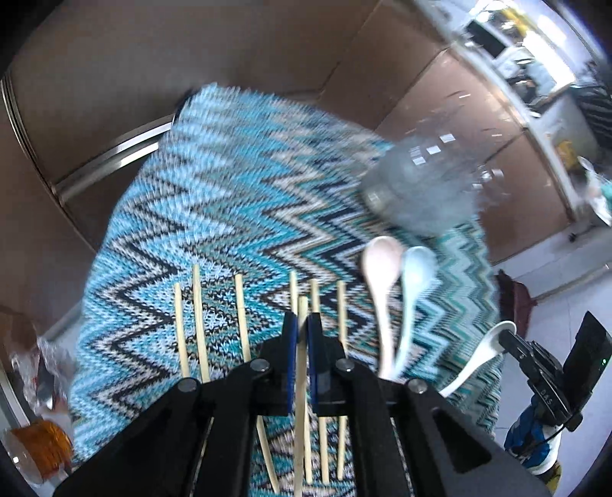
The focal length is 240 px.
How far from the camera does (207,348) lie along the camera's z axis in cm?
15.5

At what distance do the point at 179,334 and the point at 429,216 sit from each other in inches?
10.91

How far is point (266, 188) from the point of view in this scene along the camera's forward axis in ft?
0.738

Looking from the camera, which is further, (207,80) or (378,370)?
(207,80)

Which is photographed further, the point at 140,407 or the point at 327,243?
the point at 327,243

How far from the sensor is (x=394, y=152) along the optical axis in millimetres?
214

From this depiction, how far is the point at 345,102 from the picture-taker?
573 millimetres

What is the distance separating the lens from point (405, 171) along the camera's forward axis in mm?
208

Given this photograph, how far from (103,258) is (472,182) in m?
0.361

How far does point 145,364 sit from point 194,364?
3.9cm

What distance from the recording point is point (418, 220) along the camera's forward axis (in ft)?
0.842

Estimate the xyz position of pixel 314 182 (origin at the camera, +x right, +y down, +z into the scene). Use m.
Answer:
(0.012, -0.083, 0.251)

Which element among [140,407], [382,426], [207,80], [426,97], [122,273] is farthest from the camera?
[426,97]

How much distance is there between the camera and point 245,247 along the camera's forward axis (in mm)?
195

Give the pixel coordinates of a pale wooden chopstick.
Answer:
(301, 344)

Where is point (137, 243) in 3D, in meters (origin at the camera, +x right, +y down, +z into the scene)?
(-0.136, -0.012, 0.158)

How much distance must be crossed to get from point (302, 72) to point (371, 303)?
0.431m

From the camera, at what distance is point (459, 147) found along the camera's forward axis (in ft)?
0.559
